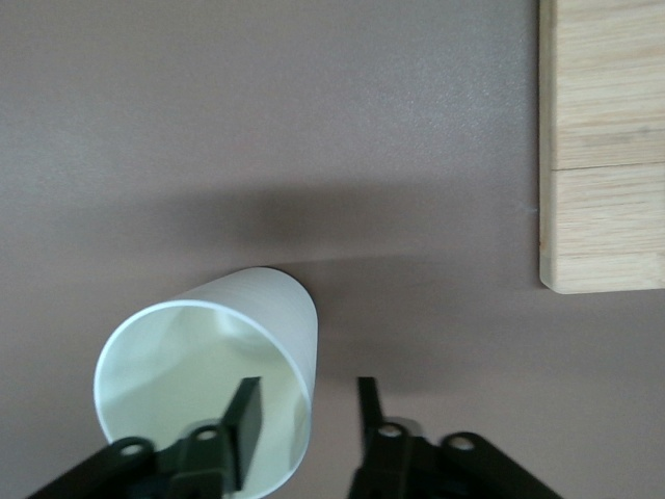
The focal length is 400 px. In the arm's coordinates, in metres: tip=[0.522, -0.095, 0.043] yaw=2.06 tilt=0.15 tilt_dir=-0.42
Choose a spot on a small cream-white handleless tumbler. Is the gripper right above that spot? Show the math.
Small cream-white handleless tumbler: pixel (171, 368)
Spot straight below the gripper: (308, 397)
Gap right in the picture ~ -0.063 m
Gap up in the picture ~ 0.005 m
Picture right, in the arm's axes = (cos(yaw), sin(yaw)) = (cos(2.06), sin(2.06)) = (-0.470, 0.883)
Picture up, in the arm's axes = (-sin(yaw), cos(yaw)) = (-0.883, -0.470)
Move = gap right * picture right + gap up * picture up = -0.063 * (-0.470, 0.883) + 0.005 * (-0.883, -0.470) = (0.025, -0.058) m
Goal = tip + move = (0.522, -0.095) + (0.025, -0.058) = (0.547, -0.153) m
Length of the move = sqrt(0.025**2 + (-0.058)**2) = 0.063 m
Lined up (within 0.02 m)? 0.063 >= 0.02, so no
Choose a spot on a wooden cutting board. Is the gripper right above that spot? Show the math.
Wooden cutting board: pixel (601, 46)
Spot straight below the gripper: (308, 397)
Gap right in the picture ~ 0.113 m
Gap up in the picture ~ 0.138 m
Picture right, in the arm's axes = (cos(yaw), sin(yaw)) = (cos(2.06), sin(2.06)) = (-0.470, 0.883)
Picture up, in the arm's axes = (-sin(yaw), cos(yaw)) = (-0.883, -0.470)
Move = gap right * picture right + gap up * picture up = 0.113 * (-0.470, 0.883) + 0.138 * (-0.883, -0.470) = (-0.175, 0.035) m
Goal = tip + move = (0.522, -0.095) + (-0.175, 0.035) = (0.347, -0.060) m
Length of the move = sqrt((-0.175)**2 + 0.035**2) = 0.178 m
Lined up (within 0.02 m)? 0.178 >= 0.02, so no
